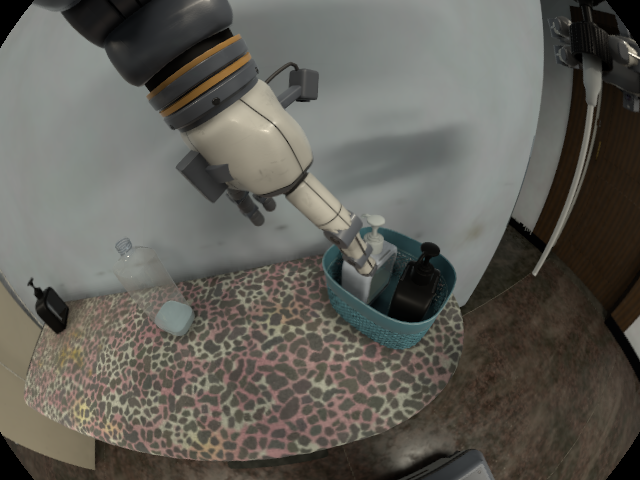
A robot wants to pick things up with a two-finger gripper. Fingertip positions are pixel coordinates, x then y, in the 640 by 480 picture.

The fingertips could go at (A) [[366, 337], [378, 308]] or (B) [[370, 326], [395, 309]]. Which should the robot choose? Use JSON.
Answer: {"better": "A", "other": "blocked"}

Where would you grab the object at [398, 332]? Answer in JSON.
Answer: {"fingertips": [[353, 330], [365, 298]]}

